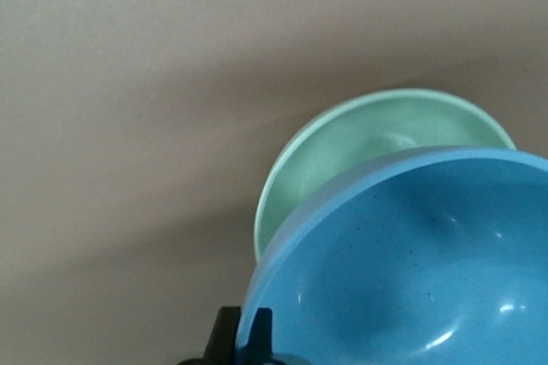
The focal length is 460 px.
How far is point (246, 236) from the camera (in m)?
0.274
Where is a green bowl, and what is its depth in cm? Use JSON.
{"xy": [385, 121], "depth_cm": 23.1}
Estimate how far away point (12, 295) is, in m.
0.270
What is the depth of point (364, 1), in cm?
23.9
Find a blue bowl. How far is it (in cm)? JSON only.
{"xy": [465, 276], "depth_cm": 18.1}
